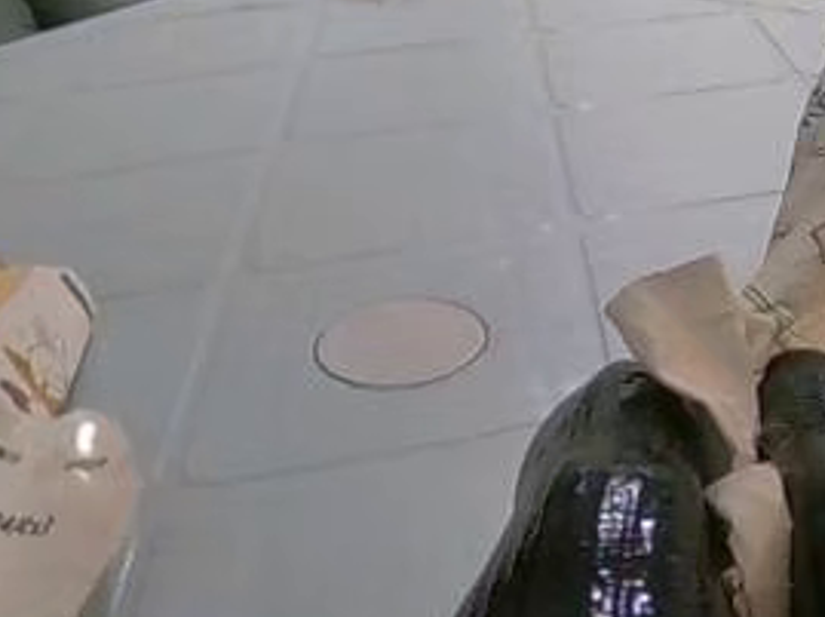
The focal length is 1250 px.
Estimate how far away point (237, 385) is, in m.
0.31
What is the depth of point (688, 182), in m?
0.43
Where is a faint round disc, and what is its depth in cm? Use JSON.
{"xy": [409, 339], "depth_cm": 33.3}
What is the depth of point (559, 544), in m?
0.07
